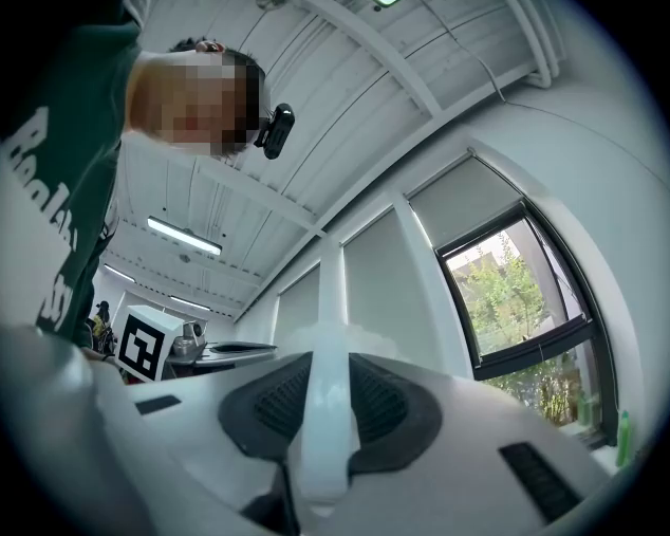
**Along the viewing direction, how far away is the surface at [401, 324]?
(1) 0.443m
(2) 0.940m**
2

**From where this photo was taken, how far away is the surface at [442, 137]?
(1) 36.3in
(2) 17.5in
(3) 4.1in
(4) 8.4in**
1

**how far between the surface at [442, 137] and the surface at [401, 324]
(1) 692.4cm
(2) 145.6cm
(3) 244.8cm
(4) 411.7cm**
2

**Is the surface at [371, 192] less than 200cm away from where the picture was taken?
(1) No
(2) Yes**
2

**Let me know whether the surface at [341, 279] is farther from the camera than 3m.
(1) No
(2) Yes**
1

